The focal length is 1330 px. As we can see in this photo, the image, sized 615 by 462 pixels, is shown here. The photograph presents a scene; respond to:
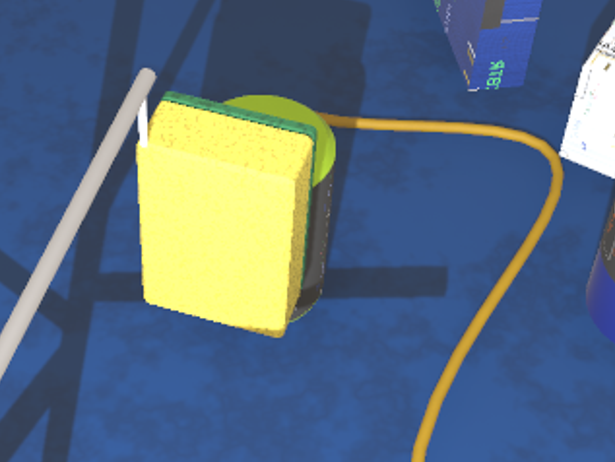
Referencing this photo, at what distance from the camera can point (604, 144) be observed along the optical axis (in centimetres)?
79.8

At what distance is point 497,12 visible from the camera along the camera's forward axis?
812 mm

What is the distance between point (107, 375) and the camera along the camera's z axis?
2.281 ft

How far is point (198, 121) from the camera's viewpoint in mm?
576
